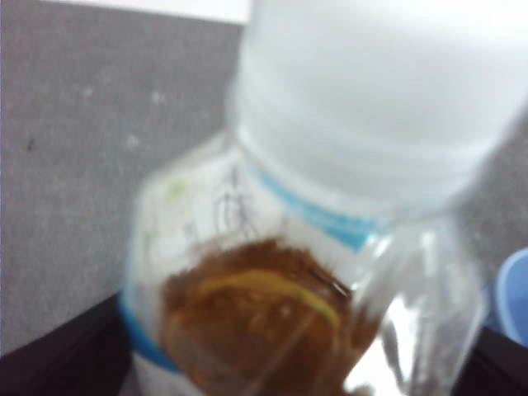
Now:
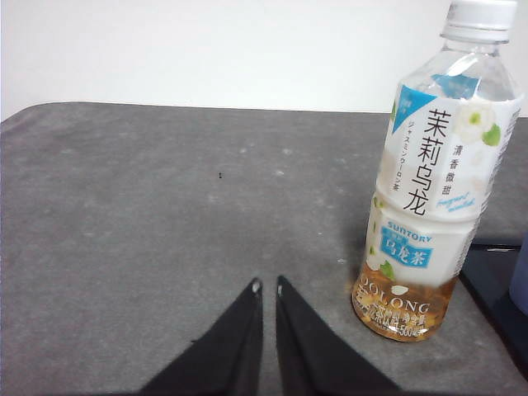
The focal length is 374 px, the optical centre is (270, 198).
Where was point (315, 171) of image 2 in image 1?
[190, 140]
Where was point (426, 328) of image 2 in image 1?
out of view
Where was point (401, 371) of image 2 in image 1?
out of view
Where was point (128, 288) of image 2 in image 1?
out of view
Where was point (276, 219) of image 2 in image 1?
[95, 246]
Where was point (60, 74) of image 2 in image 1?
out of view
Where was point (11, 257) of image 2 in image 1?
out of view
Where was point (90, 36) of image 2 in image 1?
out of view
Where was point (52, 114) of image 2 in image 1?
out of view
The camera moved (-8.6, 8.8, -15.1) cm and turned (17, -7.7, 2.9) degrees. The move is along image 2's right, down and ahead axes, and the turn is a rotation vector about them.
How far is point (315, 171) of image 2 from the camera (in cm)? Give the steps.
Same point in image 1: (190, 140)
Lens distortion: small
Without the rotation = (190, 140) rotated by (-17, 7.7, -2.9) degrees = (242, 255)
Shift in y = 255 - 171 = 84 px
Pixels from centre = 255 - 198 = 57 px
Depth = (focal length * move down - pixels from centre * move ahead) / shift = (374 * 8.8 - 57 * (-15.1)) / 84 = (3291.2 - (-860.7)) / 84 = 4151.9 / 84 = 49.4 cm
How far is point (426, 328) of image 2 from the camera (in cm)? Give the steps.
Same point in image 1: out of view, so can't triangulate
Depth ~ 25.7 cm
